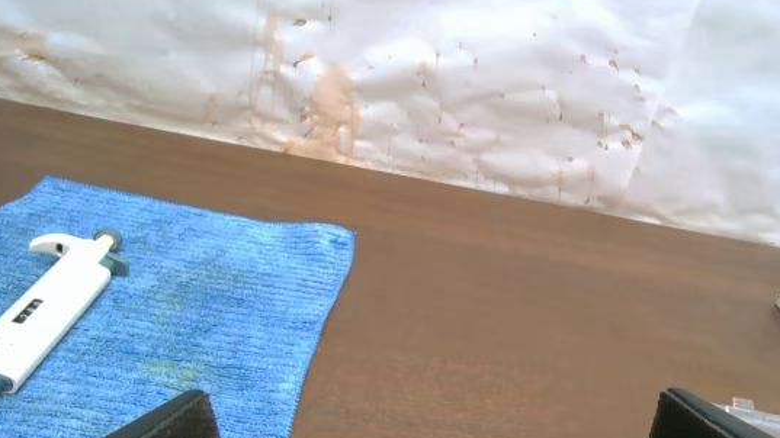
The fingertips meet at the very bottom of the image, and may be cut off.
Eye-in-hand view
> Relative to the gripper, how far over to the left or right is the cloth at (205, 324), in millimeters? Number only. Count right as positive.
-164
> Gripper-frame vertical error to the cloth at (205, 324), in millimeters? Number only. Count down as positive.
119
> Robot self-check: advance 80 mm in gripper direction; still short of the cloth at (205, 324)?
yes
